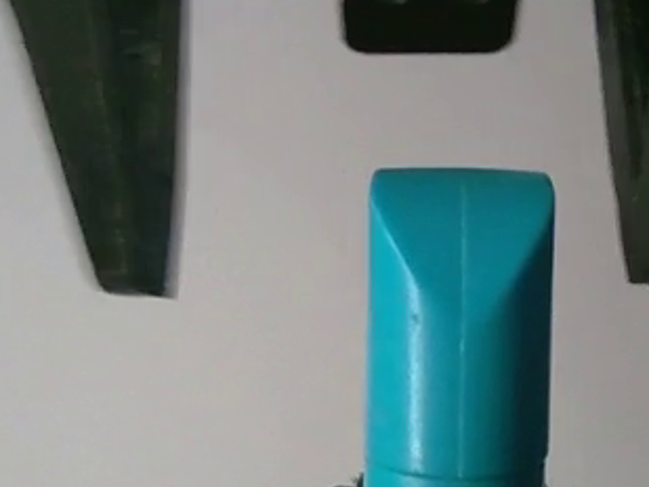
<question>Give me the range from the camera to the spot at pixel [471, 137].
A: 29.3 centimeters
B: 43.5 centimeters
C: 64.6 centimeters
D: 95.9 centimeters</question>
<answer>C</answer>
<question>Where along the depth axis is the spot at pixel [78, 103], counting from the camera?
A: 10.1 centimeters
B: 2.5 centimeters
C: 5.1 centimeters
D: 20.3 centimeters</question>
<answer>A</answer>
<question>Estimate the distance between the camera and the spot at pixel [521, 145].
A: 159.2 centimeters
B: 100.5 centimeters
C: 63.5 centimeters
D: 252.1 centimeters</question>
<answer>C</answer>
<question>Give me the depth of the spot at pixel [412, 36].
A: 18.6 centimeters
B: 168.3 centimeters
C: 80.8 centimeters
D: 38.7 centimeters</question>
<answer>A</answer>
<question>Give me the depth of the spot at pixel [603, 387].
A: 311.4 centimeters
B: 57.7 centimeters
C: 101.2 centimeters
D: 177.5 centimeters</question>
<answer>B</answer>
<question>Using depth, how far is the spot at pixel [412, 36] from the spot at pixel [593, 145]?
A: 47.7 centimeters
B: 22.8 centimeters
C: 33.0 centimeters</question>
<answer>A</answer>
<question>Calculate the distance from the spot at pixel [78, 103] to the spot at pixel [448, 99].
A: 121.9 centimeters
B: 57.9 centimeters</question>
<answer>B</answer>
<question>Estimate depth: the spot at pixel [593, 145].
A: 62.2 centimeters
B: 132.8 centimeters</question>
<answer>A</answer>
